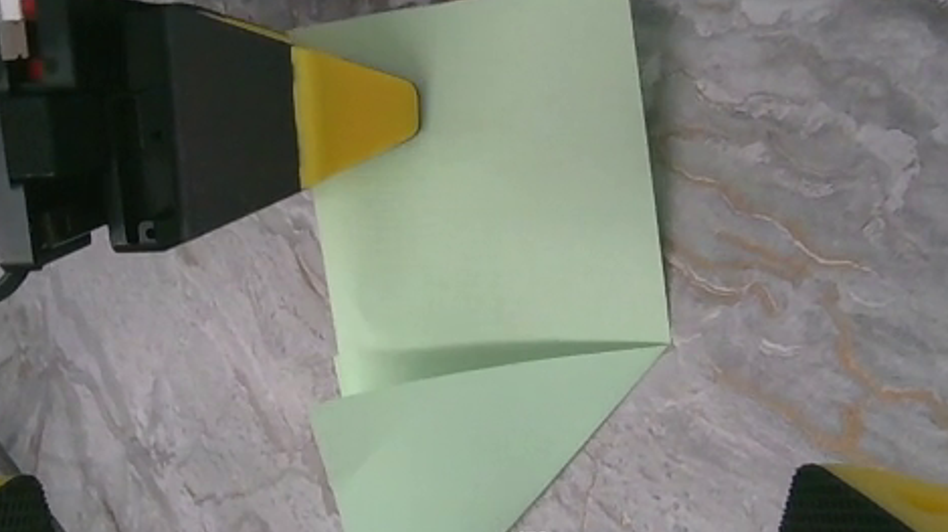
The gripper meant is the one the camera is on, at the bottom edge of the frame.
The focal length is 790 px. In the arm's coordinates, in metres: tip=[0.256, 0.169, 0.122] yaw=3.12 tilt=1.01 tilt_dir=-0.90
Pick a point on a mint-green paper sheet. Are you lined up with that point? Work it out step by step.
Mint-green paper sheet: at (494, 259)
Going straight down, the gripper lands at: (786, 463)
Offset right in the picture ≈ -0.069 m
Offset up in the picture ≈ 0.055 m
Picture right, in the arm's axes = (cos(yaw), sin(yaw)) = (cos(3.12), sin(3.12)) = (-1.000, 0.022)
Picture up, in the arm's axes = (-sin(yaw), cos(yaw)) = (-0.022, -1.000)
Move = offset right · picture right + offset up · picture up = -0.069 · (-1.000, 0.022) + 0.055 · (-0.022, -1.000) = (0.068, -0.057) m
Target = tip + move = (0.256, 0.169) + (0.068, -0.057) = (0.324, 0.112) m
Length of the move = √(0.068² + (-0.057)²) = 0.089 m
Lined up (within 0.02 m)? 0.089 ≥ 0.02, so no
